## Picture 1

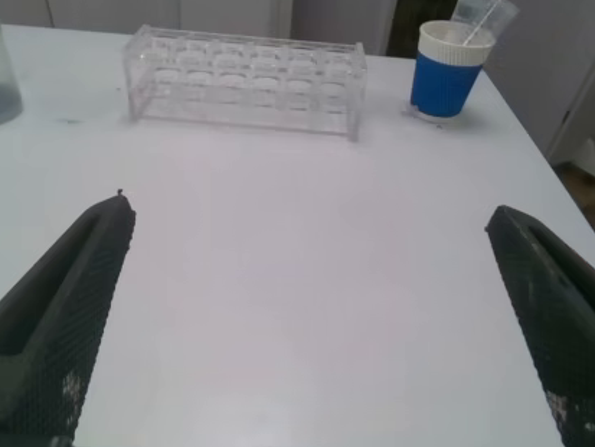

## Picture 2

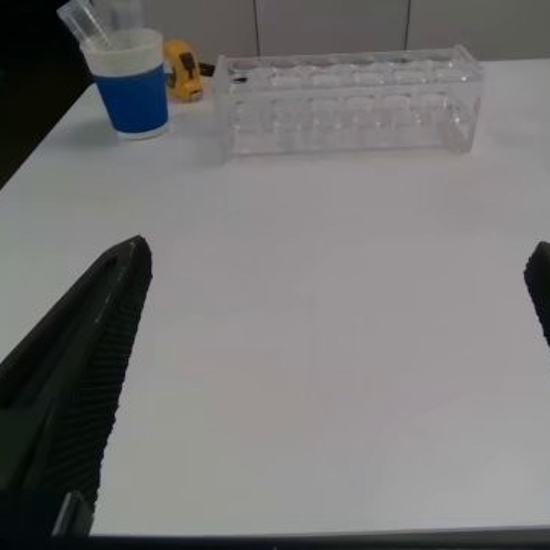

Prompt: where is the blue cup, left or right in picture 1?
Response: Right

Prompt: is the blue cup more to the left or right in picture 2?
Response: Left

